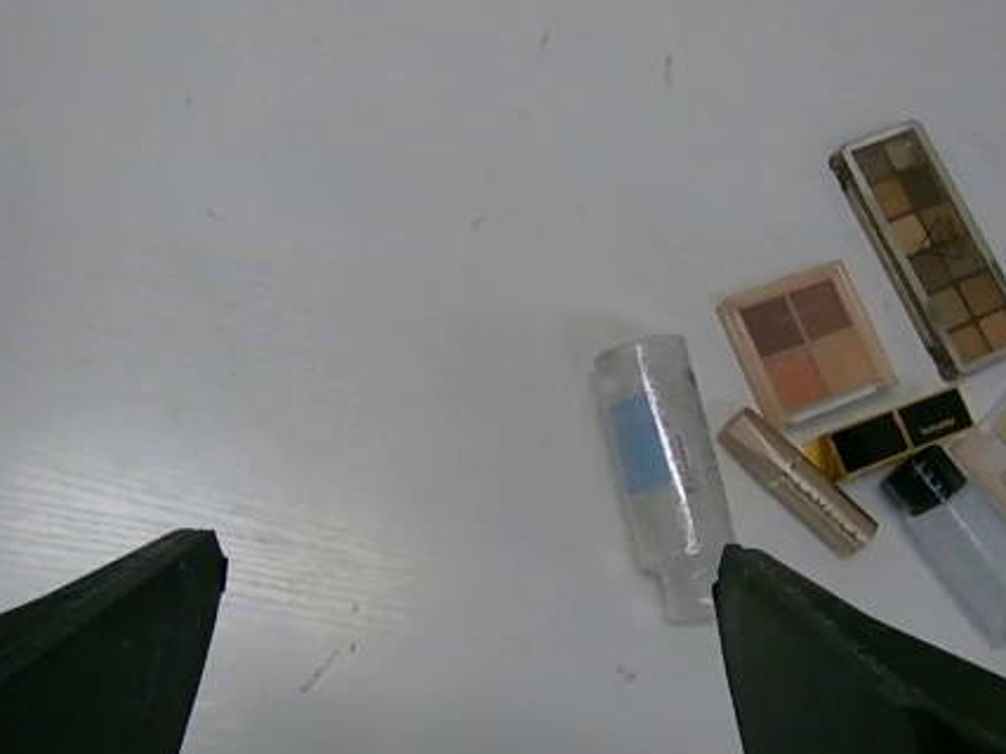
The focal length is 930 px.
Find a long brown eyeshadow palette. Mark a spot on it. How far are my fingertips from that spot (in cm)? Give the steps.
Where the fingertips would meet: at (461, 560), depth ~ 14.9 cm
Long brown eyeshadow palette: at (948, 276), depth ~ 45.6 cm
Forward = object depth - fingertip depth = 45.6 - 14.9 = 30.7 cm
Right of the fingertips ~ 22.9 cm
Down from the fingertips ~ -10.6 cm
Straight-line distance = sqrt(forward**2 + right**2 + down**2) = sqrt(30.7**2 + 22.9**2 + (-10.6)**2) = 39.7 cm
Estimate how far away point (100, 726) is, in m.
0.11
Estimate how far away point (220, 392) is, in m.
0.39
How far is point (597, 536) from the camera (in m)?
0.40
